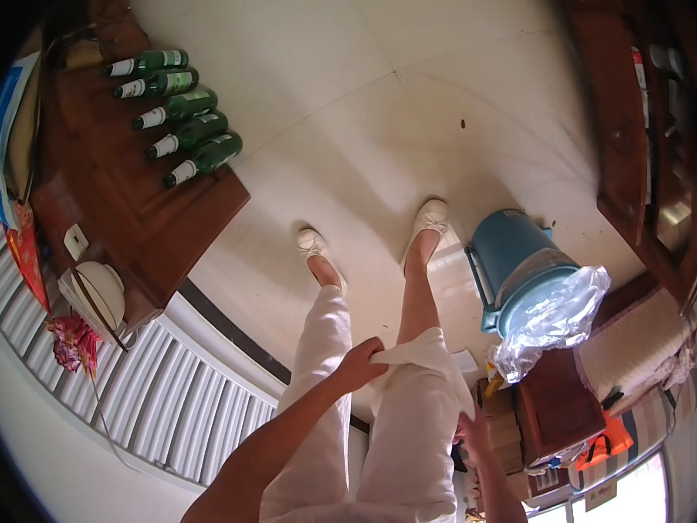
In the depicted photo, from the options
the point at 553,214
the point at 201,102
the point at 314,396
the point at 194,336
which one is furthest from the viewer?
the point at 194,336

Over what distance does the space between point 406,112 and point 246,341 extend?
1.07m

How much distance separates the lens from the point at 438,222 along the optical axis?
2.251ft

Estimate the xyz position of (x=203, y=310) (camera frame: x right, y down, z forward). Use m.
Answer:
(-0.587, 0.197, 0.956)

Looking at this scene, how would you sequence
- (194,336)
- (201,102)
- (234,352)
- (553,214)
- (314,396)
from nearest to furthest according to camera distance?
(314,396)
(201,102)
(553,214)
(194,336)
(234,352)

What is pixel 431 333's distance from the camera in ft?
1.70

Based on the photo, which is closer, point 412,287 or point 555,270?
point 555,270

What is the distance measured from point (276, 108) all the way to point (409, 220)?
46.1 centimetres

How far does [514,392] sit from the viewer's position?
1093 mm

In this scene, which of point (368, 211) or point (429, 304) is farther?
point (368, 211)

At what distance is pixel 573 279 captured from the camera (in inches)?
14.50

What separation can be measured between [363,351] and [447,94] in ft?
1.95

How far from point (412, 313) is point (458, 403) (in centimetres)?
24.1

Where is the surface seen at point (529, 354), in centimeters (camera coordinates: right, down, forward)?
(49.1, 25.9, 58.2)

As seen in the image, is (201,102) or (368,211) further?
(368,211)

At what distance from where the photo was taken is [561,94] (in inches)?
18.28

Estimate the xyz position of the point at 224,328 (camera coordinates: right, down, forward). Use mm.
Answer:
(-524, 278, 1012)

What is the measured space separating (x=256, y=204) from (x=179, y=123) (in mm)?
340

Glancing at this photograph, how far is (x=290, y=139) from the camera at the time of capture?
1.995 feet

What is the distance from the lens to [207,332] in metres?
0.92

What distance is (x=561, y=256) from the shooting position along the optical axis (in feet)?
1.47

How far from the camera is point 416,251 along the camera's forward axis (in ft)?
2.26

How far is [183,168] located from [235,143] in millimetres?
193
